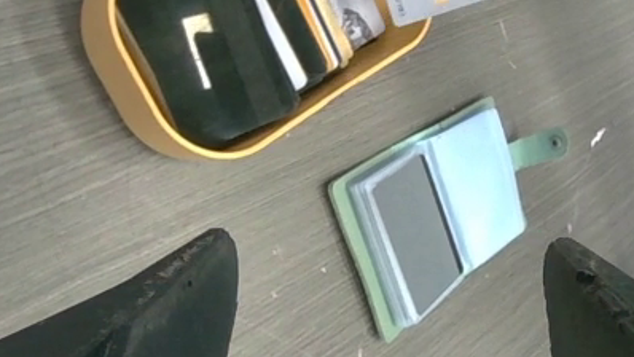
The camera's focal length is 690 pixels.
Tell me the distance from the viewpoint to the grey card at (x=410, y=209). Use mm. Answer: Approximately 416 millimetres.
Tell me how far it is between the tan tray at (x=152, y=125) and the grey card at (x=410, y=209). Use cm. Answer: approx 17.3 centimetres
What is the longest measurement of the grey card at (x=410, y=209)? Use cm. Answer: 8.6 centimetres or so.
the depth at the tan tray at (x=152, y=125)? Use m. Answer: Depth: 0.292 metres.
